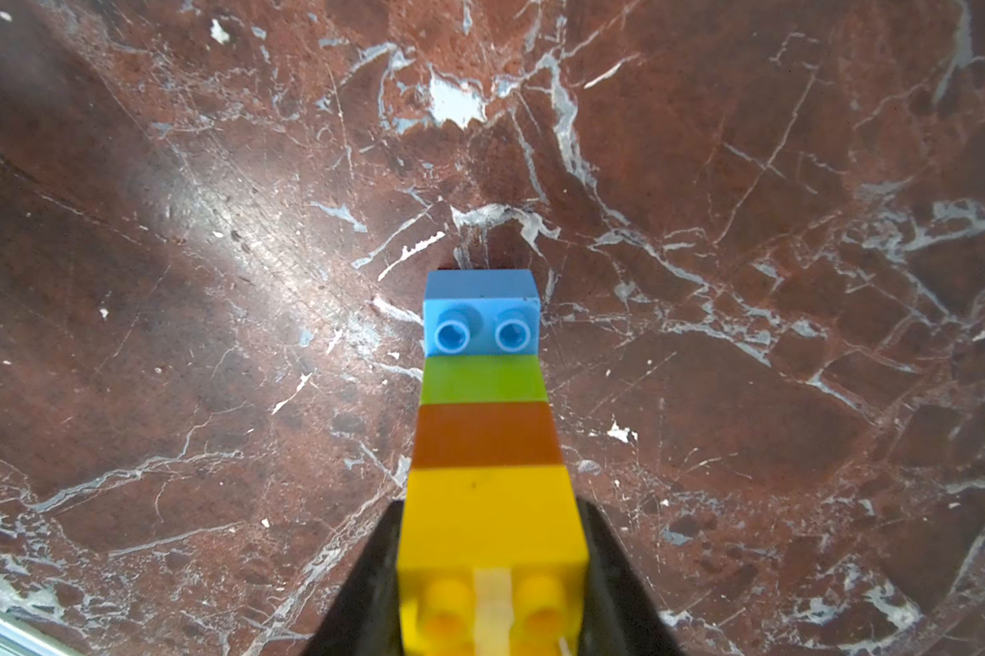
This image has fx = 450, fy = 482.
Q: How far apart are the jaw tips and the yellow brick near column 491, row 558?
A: 19 millimeters in a straight line.
